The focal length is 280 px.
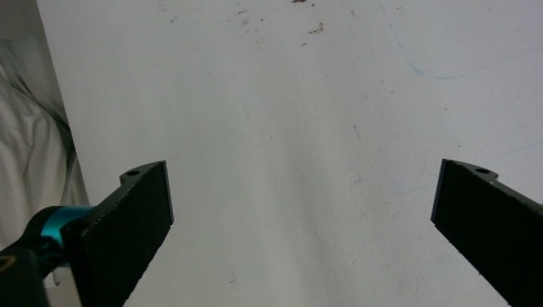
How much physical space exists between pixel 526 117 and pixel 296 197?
0.20m

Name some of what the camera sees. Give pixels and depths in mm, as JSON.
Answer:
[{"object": "table", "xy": [288, 96], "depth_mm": 240}]

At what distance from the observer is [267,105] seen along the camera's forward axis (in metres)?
0.24

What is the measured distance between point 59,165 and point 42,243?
37.8cm

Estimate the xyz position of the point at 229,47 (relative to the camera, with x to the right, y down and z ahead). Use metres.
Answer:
(-0.037, -0.095, 0.250)

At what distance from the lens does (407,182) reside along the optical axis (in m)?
0.22

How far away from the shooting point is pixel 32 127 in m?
0.35

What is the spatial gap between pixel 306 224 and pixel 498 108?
18.3 cm

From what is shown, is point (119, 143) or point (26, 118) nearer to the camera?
point (119, 143)

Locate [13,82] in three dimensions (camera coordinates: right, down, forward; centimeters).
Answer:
(-35.3, -9.7, 37.9)

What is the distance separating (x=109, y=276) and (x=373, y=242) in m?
0.20

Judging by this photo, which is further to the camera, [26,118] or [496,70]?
[26,118]

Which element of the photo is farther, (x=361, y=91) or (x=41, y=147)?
(x=41, y=147)

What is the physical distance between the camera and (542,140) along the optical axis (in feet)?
0.72

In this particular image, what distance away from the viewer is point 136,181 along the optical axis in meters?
0.08

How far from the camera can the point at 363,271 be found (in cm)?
21.8

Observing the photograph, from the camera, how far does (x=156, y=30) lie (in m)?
0.26

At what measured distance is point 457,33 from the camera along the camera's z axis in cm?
23.5
